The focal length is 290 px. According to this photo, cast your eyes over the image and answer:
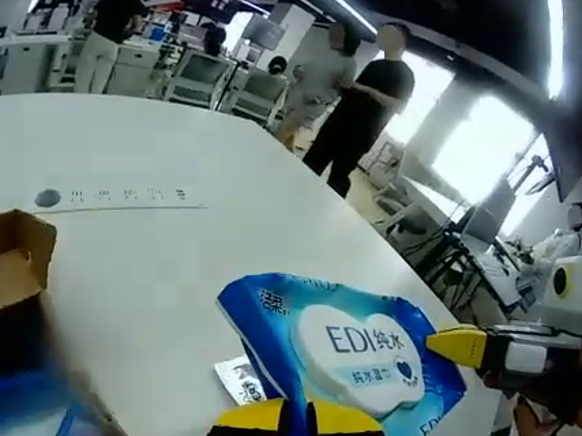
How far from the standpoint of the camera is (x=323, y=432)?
0.07 metres

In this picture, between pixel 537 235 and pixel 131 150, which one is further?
pixel 537 235

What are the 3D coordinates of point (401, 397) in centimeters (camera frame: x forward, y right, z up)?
(12.6, 6.1, -9.6)

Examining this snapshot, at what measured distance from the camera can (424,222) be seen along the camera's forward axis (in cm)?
201.6

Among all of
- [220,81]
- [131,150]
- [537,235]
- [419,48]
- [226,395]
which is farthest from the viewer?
[419,48]

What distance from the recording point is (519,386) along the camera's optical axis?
0.436 feet

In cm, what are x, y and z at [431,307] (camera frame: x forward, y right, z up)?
(53.6, 30.0, -18.1)

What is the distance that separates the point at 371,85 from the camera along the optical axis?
161.4 cm

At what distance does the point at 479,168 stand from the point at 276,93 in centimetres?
291.4

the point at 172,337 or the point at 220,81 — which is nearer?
the point at 172,337

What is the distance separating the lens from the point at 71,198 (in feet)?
1.02

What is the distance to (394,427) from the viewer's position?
0.375 ft

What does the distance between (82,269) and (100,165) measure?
0.23 meters

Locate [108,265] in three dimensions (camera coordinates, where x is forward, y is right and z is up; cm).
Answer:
(26.3, -19.8, -4.3)

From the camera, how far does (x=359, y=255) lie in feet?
1.83

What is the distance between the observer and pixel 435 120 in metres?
3.83

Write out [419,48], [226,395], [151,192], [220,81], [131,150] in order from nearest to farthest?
[226,395], [151,192], [131,150], [220,81], [419,48]

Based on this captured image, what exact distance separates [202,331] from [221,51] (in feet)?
8.18

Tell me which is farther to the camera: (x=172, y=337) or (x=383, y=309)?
(x=172, y=337)

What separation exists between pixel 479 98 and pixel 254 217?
4.36 metres

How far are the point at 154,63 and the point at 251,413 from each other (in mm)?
2988

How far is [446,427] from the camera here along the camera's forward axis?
0.896 feet

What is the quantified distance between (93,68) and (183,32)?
1.12 metres
